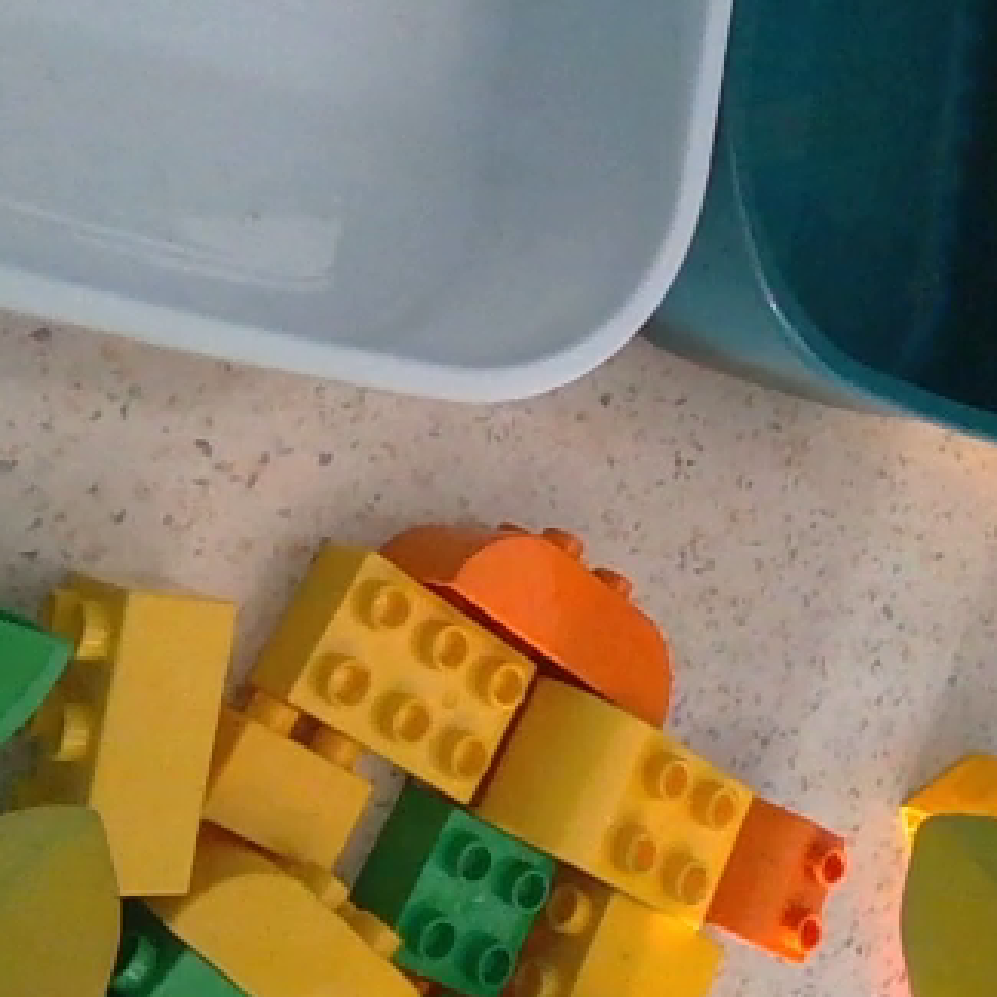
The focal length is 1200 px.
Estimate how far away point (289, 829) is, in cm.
22.0
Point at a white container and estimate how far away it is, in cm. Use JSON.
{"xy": [250, 29], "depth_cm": 22.9}
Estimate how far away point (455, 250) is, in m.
0.245
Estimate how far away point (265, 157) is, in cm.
23.1
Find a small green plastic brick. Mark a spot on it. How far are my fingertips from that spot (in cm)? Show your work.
Where the fingertips would meet: at (506, 872), depth ~ 9.3 cm
Small green plastic brick: at (446, 878), depth ~ 23.7 cm
Ahead = object depth - fingertip depth = 23.7 - 9.3 = 14.4 cm
Right of the fingertips ~ -1.0 cm
Down from the fingertips ~ 5.4 cm
Straight-line distance = sqrt(ahead**2 + right**2 + down**2) = sqrt(14.4**2 + (-1.0)**2 + 5.4**2) = 15.4 cm
